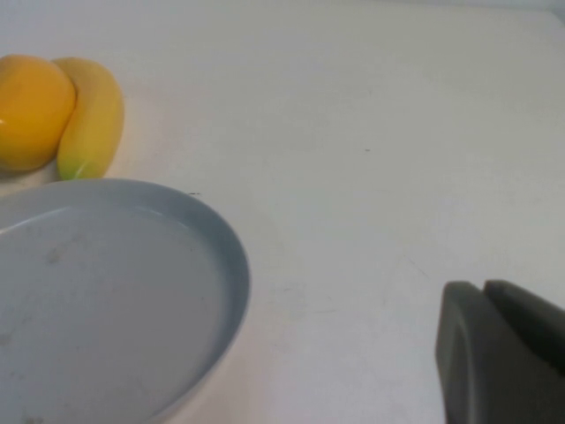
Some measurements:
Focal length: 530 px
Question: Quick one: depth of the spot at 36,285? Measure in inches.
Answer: 12.6 in

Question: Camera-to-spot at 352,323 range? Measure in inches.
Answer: 12.5 in

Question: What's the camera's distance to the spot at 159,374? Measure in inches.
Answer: 10.9 in

